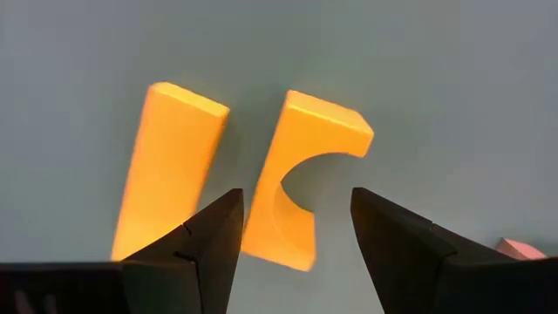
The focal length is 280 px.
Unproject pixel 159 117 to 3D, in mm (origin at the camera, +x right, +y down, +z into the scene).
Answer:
(-44, -14, 107)

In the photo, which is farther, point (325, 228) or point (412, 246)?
point (325, 228)

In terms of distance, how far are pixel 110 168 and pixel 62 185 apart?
0.031 metres

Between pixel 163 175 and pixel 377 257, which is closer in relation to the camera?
pixel 377 257

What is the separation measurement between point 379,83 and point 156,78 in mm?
92

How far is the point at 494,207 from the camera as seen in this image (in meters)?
0.125

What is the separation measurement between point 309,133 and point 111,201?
113 millimetres

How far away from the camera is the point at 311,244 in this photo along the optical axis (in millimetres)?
115

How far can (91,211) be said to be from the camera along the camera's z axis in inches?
5.81

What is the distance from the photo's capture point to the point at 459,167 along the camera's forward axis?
0.120 metres

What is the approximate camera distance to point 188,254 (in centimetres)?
6.0

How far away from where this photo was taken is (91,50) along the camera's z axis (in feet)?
0.385

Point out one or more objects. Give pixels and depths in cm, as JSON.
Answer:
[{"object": "bar", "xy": [166, 170], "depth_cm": 11.5}, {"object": "smooth yellow arch-cut block", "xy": [274, 166], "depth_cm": 9.7}]

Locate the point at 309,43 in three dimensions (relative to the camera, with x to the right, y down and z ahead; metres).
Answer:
(0.013, -0.043, 0.109)

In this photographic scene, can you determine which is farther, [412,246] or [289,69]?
[289,69]

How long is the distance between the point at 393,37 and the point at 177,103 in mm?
84

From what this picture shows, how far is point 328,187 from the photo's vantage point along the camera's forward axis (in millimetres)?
129

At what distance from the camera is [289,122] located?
0.304 feet
